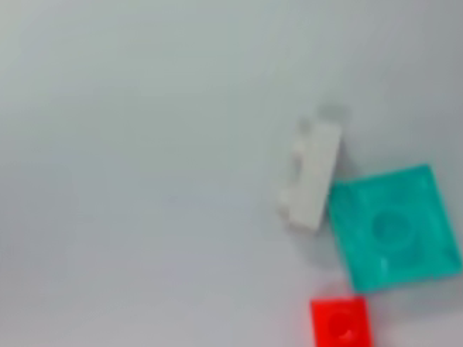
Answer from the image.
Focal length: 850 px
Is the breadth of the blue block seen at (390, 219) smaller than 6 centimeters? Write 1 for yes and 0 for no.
1
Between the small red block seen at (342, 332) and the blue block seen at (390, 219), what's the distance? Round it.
Around 3 centimeters, point to point.
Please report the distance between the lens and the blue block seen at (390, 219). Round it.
Approximately 25 centimeters.
